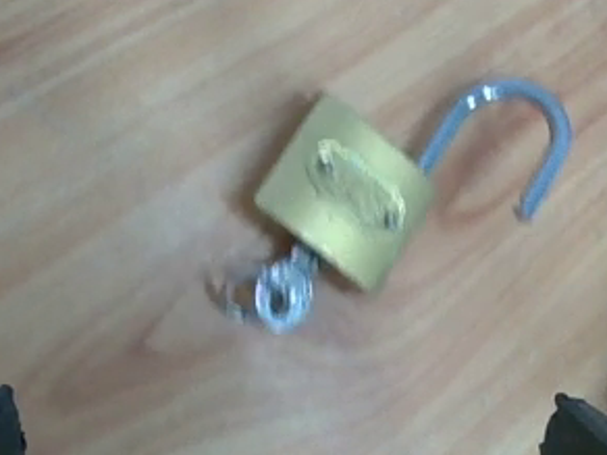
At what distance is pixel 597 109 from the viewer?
0.249 metres

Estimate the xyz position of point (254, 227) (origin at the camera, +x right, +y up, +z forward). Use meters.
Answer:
(-0.011, 0.000, 0.205)

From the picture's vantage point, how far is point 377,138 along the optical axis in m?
0.205

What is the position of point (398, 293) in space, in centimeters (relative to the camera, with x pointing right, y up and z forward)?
(2.3, -1.7, 22.1)

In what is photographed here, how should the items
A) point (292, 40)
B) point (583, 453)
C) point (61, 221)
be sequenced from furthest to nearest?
point (292, 40) → point (61, 221) → point (583, 453)

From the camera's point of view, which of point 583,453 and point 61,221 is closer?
point 583,453

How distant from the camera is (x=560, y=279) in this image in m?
0.241

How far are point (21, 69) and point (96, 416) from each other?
7.4 cm

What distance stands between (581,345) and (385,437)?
0.064 m

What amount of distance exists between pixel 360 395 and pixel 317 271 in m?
0.033

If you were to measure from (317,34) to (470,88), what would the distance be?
43 millimetres

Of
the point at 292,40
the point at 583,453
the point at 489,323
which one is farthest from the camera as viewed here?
the point at 489,323

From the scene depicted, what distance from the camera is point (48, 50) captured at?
0.188 meters

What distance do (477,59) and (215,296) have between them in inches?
3.60

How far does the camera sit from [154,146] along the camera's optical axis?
0.197 meters

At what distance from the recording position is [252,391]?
0.668 ft

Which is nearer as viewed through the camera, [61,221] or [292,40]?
[61,221]

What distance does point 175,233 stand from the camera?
19.8cm

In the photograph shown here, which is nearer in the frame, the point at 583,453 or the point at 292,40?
the point at 583,453

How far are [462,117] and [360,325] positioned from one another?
0.057 meters

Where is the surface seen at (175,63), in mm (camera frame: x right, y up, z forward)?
(-28, 35, 199)

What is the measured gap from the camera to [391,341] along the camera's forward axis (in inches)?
8.63

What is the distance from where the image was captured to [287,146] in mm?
202
